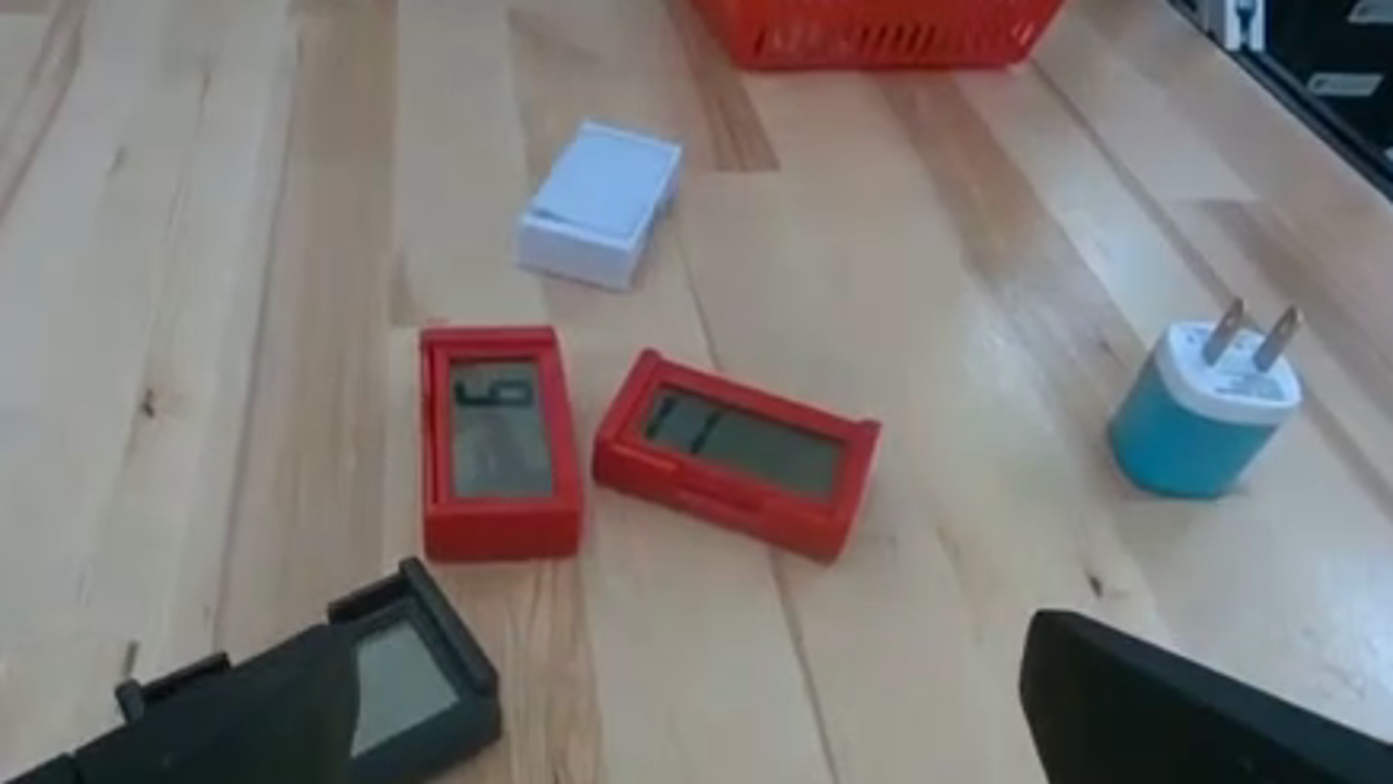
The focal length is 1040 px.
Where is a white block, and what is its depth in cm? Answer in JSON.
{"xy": [600, 202], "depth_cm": 30.5}
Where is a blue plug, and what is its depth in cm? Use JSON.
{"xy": [1203, 409], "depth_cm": 24.5}
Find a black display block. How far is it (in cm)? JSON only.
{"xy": [419, 680], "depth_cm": 19.7}
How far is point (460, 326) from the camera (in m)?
0.26
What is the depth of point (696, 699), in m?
0.21
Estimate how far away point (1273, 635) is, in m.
0.24
